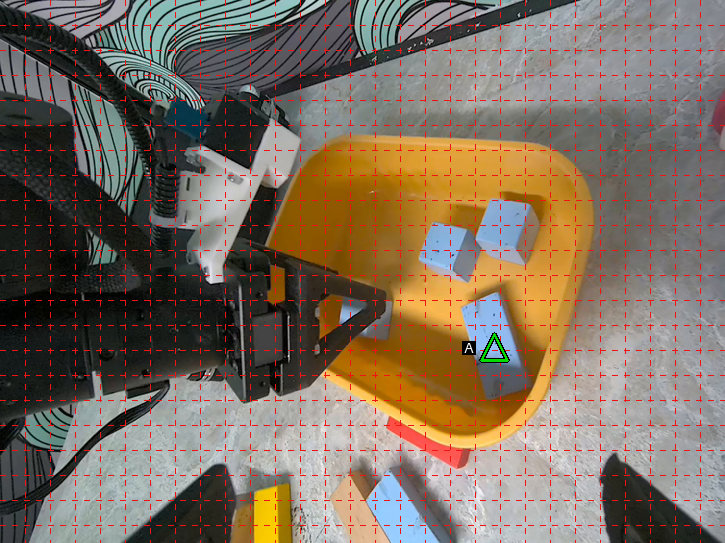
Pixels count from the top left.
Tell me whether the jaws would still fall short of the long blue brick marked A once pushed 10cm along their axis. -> yes
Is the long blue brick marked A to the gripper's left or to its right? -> right
